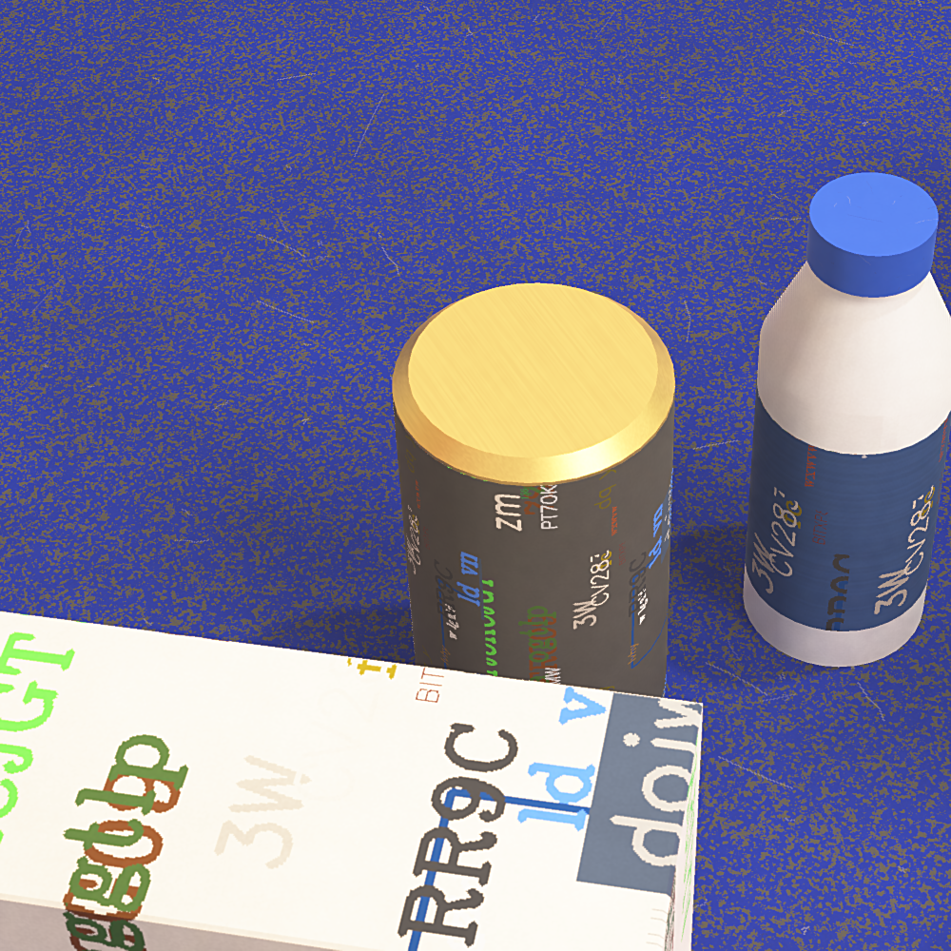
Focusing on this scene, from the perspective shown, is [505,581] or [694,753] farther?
[505,581]

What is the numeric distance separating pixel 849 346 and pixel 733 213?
0.694 ft

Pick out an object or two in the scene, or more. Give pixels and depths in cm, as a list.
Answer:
- can (538,488): 55.5 cm

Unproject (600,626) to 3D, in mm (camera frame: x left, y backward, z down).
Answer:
(-30, -595, 36)

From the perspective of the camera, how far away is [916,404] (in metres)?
0.595

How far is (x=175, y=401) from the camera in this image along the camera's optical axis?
0.743 meters

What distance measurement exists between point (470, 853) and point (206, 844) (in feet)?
0.153

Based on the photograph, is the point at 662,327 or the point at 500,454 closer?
the point at 500,454

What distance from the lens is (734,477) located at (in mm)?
713

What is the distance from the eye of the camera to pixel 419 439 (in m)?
0.563

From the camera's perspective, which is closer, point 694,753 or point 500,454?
point 694,753

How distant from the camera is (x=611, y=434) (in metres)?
0.557

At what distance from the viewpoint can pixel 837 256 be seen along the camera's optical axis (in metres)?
0.574

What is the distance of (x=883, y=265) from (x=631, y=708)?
16.4 centimetres

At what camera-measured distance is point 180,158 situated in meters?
0.822

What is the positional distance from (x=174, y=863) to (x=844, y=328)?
9.13 inches

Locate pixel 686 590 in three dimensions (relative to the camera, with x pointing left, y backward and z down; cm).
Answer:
(-5.8, -68.5, 3.2)

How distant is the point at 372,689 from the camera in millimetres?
458
